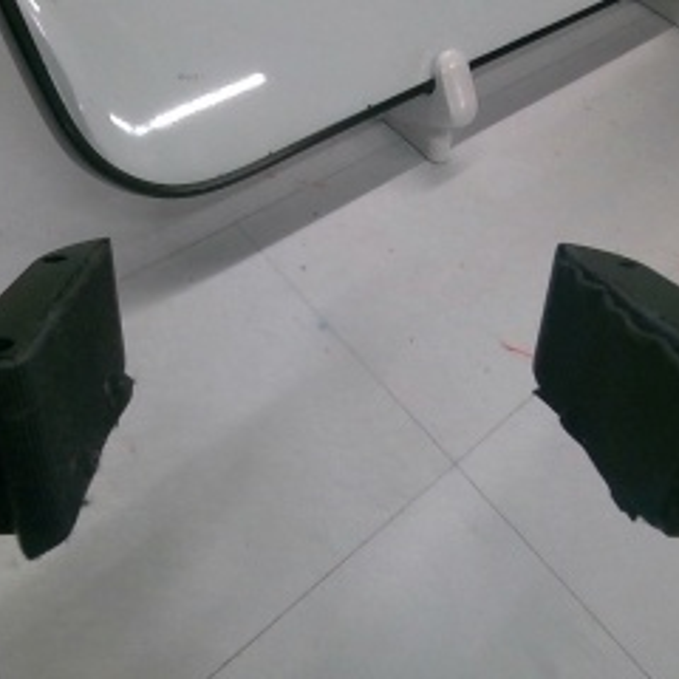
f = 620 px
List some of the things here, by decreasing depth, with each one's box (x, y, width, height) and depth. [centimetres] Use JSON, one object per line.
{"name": "white plastic hook", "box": [385, 51, 93, 113], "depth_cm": 19.7}
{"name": "white glass board", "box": [3, 0, 591, 195], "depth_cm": 14.4}

